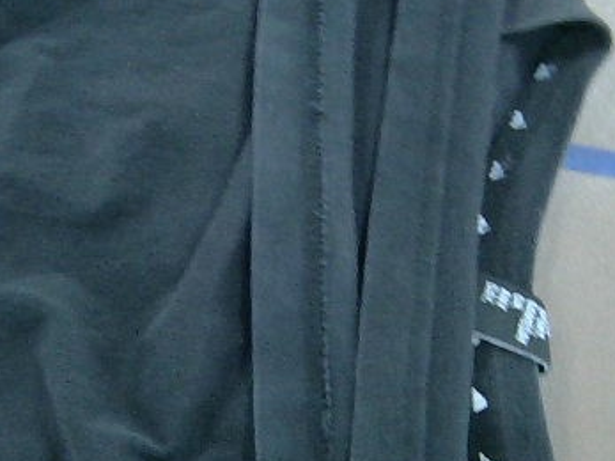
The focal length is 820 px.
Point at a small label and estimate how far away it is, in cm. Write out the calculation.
Pixel: (511, 314)
Edges: (477, 307), (548, 335)
Apparent size = √((548 − 477)² + (335 − 307)²) = 76 px
Actual size ≈ 2.2 cm
Distance from the camera = focal length × actual size ÷ apparent size = 820 × 2.2 ÷ 76 = 23.7 cm
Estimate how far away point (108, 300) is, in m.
0.255
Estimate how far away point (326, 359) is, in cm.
24.2
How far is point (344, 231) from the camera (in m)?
0.256
